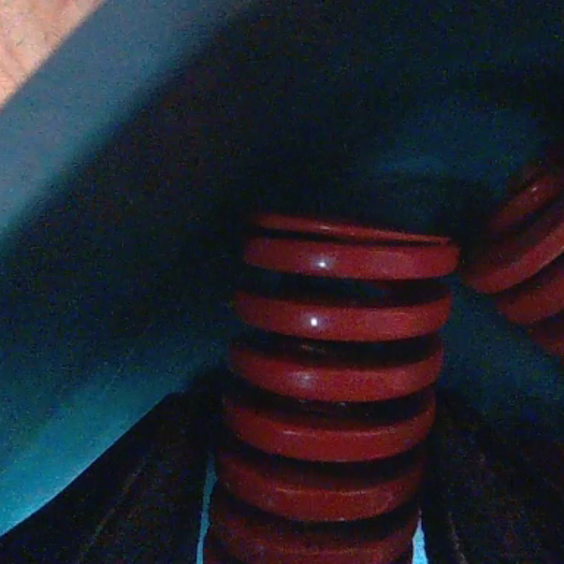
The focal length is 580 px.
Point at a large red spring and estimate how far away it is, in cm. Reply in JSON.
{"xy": [329, 410], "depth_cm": 7.4}
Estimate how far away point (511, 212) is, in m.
0.079
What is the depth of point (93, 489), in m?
0.062
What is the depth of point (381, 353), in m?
0.074
